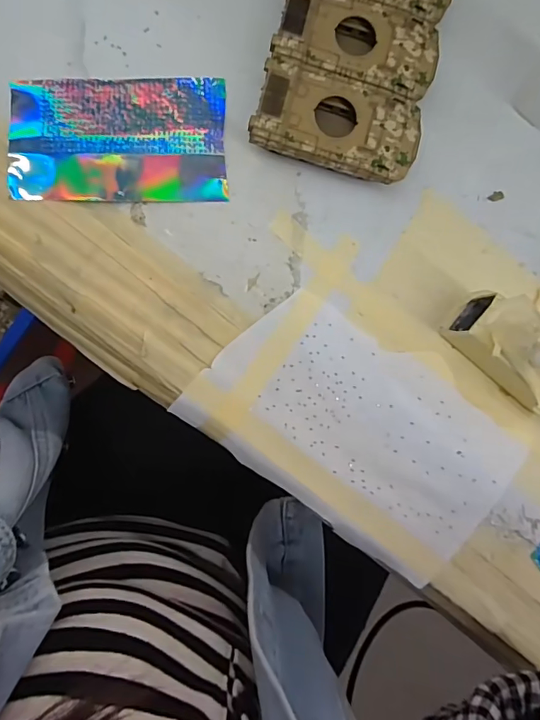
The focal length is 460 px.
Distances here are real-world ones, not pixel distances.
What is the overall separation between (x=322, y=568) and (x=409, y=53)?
0.43 m

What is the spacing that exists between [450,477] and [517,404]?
2.43 inches

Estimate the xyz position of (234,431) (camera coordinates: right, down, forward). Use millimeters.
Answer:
(-22, 41, 276)

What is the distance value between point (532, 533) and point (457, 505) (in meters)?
0.05

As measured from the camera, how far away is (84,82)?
0.25 meters

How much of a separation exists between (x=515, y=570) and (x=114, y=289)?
293 millimetres

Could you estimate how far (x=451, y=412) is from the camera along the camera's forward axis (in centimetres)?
29.2

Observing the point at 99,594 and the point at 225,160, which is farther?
the point at 225,160

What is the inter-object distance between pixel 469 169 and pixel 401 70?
7.7 centimetres

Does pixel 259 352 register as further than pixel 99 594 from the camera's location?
Yes

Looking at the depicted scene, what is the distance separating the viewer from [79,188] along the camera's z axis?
246 mm

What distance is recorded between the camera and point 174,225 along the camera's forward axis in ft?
0.86

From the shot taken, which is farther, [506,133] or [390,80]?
[506,133]

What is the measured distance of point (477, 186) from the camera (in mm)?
292

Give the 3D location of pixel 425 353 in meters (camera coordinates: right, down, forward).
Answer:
(0.095, -0.005, 0.289)

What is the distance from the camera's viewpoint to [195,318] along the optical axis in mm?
261

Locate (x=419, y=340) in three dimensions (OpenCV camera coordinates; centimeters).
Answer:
(9.1, -1.4, 28.7)

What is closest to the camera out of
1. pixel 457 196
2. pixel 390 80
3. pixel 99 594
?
pixel 99 594

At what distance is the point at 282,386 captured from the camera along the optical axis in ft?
0.90

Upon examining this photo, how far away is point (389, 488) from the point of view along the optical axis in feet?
0.94

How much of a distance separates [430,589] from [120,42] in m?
0.38

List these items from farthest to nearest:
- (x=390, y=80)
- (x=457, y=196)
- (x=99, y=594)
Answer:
(x=457, y=196), (x=390, y=80), (x=99, y=594)

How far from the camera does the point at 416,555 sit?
0.29 meters
